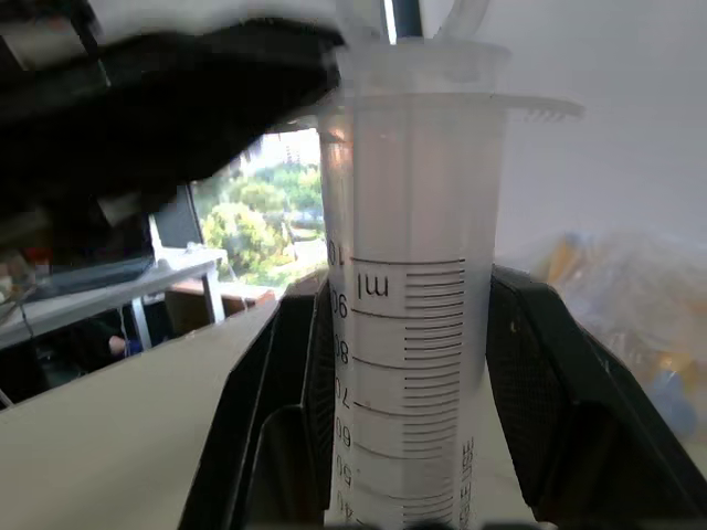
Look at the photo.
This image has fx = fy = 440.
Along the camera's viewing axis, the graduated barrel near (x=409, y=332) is 3.2 inches out.
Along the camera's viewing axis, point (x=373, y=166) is 3.0 inches out.
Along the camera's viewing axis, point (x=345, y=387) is 3.6 inches out.
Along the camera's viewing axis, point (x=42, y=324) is 33.2 inches out.
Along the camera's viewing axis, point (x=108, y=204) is 4.1 inches out.
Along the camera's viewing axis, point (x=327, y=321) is 3.4 inches out.
